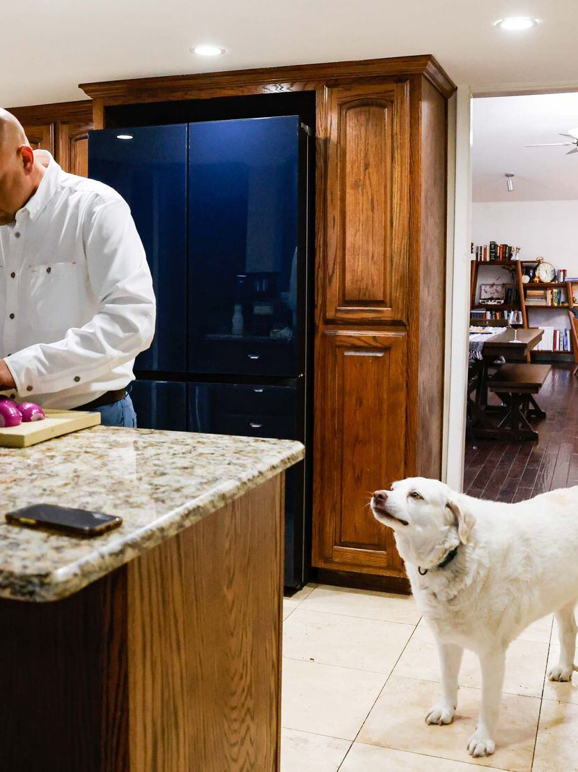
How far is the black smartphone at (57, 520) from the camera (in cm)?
104.0
